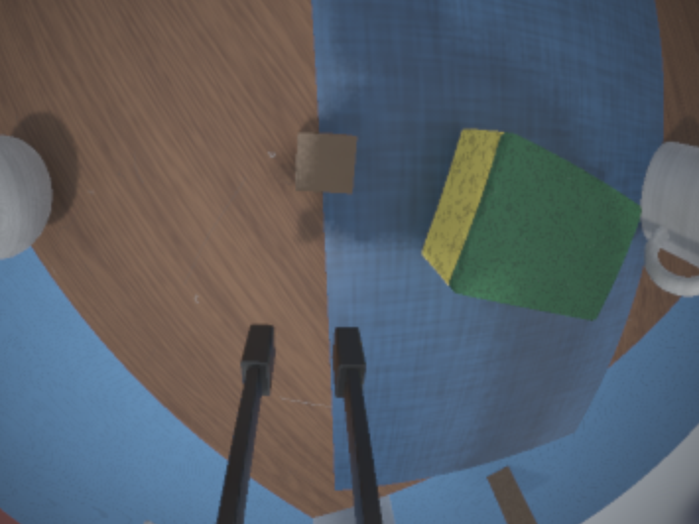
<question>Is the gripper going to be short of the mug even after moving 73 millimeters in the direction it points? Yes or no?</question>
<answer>no</answer>
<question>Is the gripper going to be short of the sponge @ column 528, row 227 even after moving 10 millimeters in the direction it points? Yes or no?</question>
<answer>yes</answer>
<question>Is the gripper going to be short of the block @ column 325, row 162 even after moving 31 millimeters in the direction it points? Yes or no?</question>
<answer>yes</answer>
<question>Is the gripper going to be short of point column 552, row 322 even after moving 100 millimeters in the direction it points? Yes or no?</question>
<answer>no</answer>
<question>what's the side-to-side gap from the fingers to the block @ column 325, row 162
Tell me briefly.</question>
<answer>Laterally, the block @ column 325, row 162 lies away from the gripper tips by 7 millimeters right.</answer>
